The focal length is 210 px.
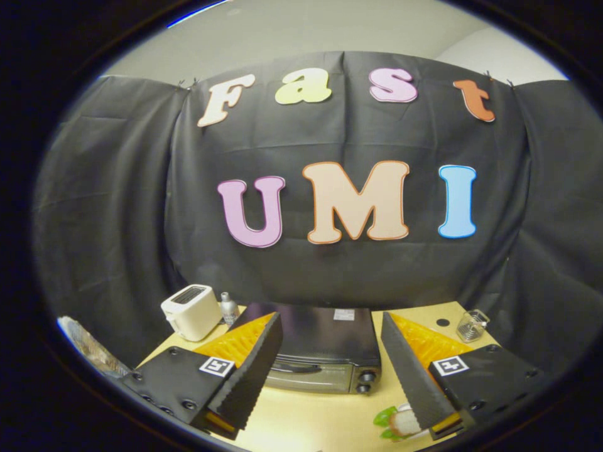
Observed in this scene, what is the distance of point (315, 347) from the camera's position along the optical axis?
0.341 meters

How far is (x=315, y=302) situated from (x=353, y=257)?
0.273 m

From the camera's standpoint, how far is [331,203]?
0.698 meters

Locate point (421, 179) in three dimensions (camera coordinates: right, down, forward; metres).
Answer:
(0.408, -0.195, 0.613)

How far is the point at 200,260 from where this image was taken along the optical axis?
2.962ft

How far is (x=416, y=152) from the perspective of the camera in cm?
60.1

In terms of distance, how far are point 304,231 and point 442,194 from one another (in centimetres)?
53.0

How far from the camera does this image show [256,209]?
2.596 ft

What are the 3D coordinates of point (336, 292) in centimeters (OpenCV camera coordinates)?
(12.9, 29.8, 75.3)

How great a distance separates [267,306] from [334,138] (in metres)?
0.661

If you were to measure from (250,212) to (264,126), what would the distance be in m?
0.404

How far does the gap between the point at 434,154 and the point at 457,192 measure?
0.598 feet

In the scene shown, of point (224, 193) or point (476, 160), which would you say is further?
point (224, 193)

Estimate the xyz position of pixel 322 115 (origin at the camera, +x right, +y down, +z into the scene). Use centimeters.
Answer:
(5.9, -48.1, 67.1)

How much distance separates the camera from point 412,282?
26.30 inches

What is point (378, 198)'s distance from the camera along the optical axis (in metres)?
0.657

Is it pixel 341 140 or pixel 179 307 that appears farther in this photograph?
pixel 341 140

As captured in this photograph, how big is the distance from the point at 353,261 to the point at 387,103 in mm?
708

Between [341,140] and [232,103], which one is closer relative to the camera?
[341,140]

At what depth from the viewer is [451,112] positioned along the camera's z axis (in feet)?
1.734

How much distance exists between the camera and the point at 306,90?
26.44 inches
